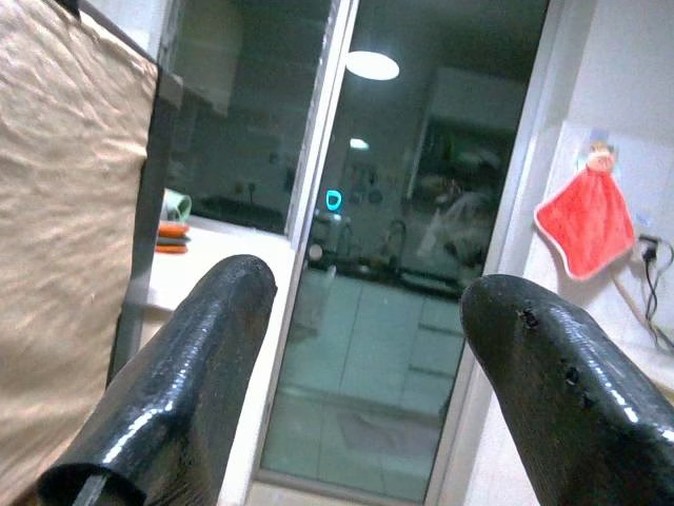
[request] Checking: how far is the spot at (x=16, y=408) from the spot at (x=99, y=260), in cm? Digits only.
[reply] 14.4
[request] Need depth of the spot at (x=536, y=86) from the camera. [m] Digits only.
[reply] 1.128
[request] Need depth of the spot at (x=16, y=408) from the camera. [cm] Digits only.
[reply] 35.9
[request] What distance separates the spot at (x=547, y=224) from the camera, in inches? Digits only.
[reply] 40.8
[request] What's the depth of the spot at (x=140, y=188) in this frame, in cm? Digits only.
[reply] 48.0
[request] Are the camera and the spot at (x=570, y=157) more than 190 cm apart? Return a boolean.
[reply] False
